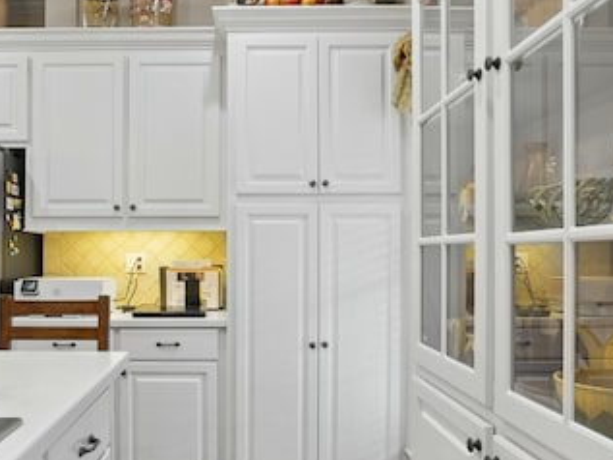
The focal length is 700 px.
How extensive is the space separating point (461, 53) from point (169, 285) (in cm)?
243

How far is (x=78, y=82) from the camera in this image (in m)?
3.65

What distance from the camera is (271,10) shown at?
3.43 m

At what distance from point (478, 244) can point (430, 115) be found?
56cm

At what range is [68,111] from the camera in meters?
3.64

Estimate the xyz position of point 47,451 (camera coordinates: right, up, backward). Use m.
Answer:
(-0.44, -0.37, -1.12)

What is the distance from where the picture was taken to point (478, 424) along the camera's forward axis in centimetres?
146

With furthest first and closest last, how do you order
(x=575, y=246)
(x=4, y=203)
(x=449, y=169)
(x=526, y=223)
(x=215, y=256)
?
(x=215, y=256) → (x=4, y=203) → (x=449, y=169) → (x=526, y=223) → (x=575, y=246)

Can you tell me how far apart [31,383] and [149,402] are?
2.01 meters

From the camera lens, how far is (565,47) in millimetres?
1152

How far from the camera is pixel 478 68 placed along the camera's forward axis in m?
1.50

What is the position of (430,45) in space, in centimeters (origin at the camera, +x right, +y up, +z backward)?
(32, 49, -194)

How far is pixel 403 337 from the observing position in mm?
3439

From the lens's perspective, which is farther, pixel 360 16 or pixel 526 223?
pixel 360 16

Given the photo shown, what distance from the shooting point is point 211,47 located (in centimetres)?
369

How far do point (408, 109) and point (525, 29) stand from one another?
205 centimetres

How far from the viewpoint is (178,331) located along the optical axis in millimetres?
3425

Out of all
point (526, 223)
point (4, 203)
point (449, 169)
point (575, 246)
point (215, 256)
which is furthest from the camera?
point (215, 256)

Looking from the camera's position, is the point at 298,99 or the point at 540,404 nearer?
the point at 540,404

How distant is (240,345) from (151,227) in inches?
32.1

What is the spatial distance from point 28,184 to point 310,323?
1.66 meters

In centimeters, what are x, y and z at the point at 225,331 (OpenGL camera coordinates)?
(-41, -51, -346)

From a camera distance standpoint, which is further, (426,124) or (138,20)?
(138,20)
